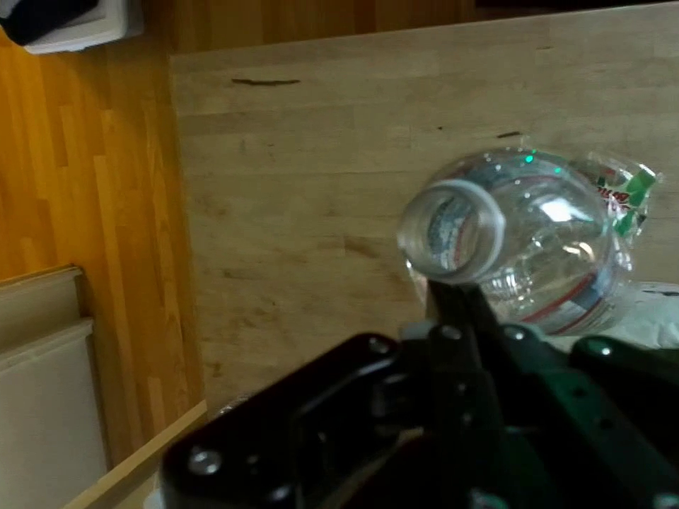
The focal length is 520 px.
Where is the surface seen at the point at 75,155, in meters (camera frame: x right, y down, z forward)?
(-0.890, -0.335, 1.782)

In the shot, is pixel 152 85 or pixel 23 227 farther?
pixel 23 227

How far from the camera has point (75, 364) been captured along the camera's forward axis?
1.84 metres

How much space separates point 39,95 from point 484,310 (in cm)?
203.2

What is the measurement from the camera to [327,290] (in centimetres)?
59.3

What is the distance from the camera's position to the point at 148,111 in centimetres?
165.0

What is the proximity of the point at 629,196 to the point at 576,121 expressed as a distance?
3.31 inches

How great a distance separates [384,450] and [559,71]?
17.84 inches

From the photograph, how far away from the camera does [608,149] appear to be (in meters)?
0.47

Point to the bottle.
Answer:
[550,227]

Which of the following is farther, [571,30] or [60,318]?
[60,318]

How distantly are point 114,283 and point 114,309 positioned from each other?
0.10 m

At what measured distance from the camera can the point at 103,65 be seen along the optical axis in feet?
5.51

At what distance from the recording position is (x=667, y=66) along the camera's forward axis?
1.454 feet

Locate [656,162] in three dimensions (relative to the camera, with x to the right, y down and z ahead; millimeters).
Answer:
(285, -82, 459)

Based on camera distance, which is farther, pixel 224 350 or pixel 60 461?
pixel 60 461

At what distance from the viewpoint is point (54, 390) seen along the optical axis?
176.2 centimetres

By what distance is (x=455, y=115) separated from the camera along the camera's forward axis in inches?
20.05
